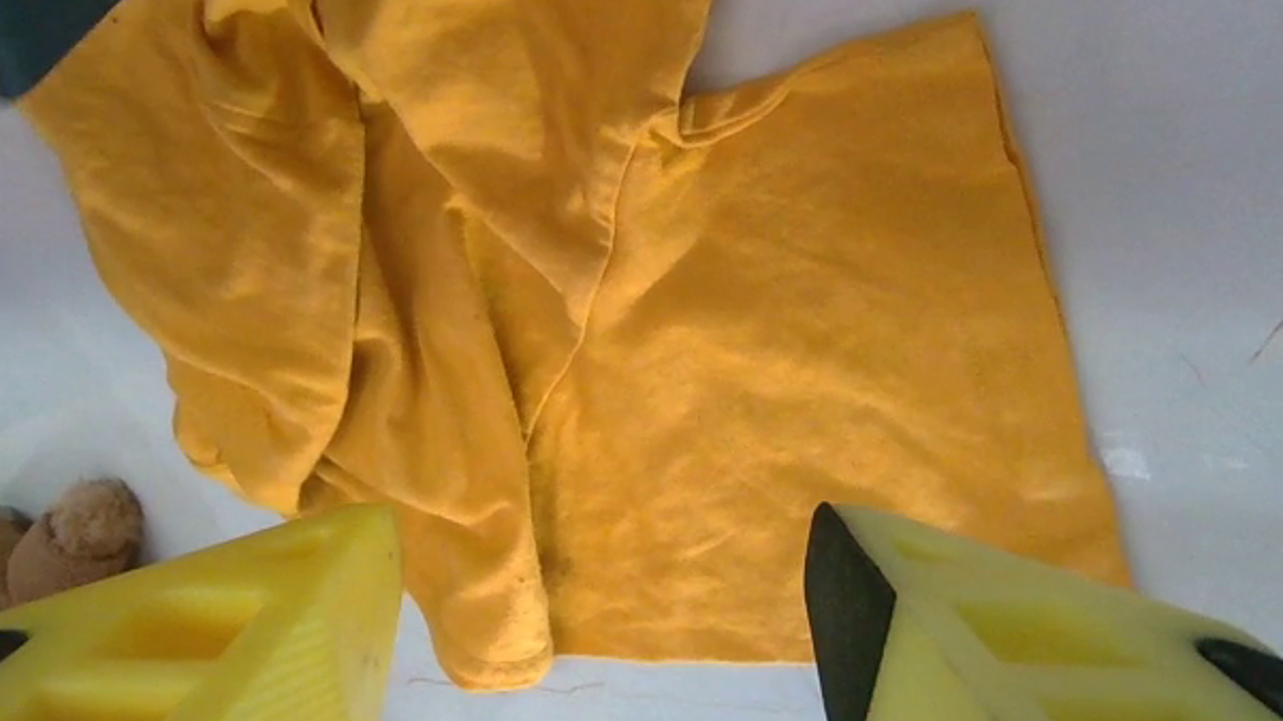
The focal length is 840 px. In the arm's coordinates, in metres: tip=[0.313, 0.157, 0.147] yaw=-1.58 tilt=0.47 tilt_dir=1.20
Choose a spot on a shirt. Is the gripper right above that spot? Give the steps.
Shirt: pixel (814, 308)
Going straight down, the gripper lands at: (836, 238)
Offset right in the picture ≈ -0.004 m
Offset up in the picture ≈ -0.019 m
Picture right, in the arm's axes = (cos(yaw), sin(yaw)) = (cos(-1.58), sin(-1.58)) = (-0.009, -1.000)
Picture up, in the arm's axes = (-sin(yaw), cos(yaw)) = (1.000, -0.009)
Move = offset right * picture right + offset up * picture up = -0.004 * (-0.009, -1.000) + (-0.019) * (1.000, -0.009) = (-0.019, 0.004) m
Goal = tip + move = (0.313, 0.157) + (-0.019, 0.004) = (0.294, 0.161) m
Distance to move = sqrt((-0.019)^2 + 0.004^2) = 0.019 m
Lined up (within 0.02 m)? 0.019 < 0.02, so yes
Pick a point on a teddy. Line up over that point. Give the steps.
Teddy: pixel (24, 555)
Going straight down, the gripper lands at: (836, 238)
Offset right in the picture ≈ -0.332 m
Offset up in the picture ≈ -0.184 m
Picture right, in the arm's axes = (cos(yaw), sin(yaw)) = (cos(-1.58), sin(-1.58)) = (-0.009, -1.000)
Picture up, in the arm's axes = (-sin(yaw), cos(yaw)) = (1.000, -0.009)
Move = offset right * picture right + offset up * picture up = -0.332 * (-0.009, -1.000) + (-0.184) * (1.000, -0.009) = (-0.181, 0.334) m
Goal = tip + move = (0.313, 0.157) + (-0.181, 0.334) = (0.132, 0.491) m
Distance to move = sqrt((-0.181)^2 + 0.334^2) = 0.380 m
Lined up already (within 0.02 m)? 0.380 >= 0.02, so no
